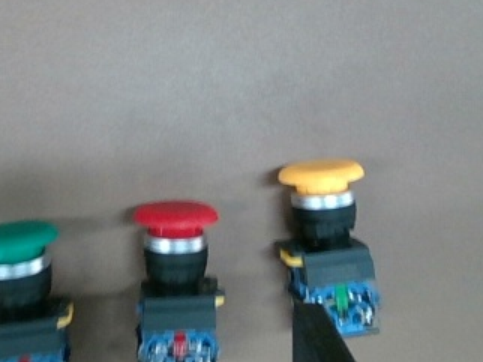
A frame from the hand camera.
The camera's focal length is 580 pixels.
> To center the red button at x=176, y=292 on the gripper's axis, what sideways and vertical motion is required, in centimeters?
Right by 1.9 cm, then down by 3.5 cm
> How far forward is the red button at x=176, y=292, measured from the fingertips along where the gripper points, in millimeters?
Approx. 91 mm
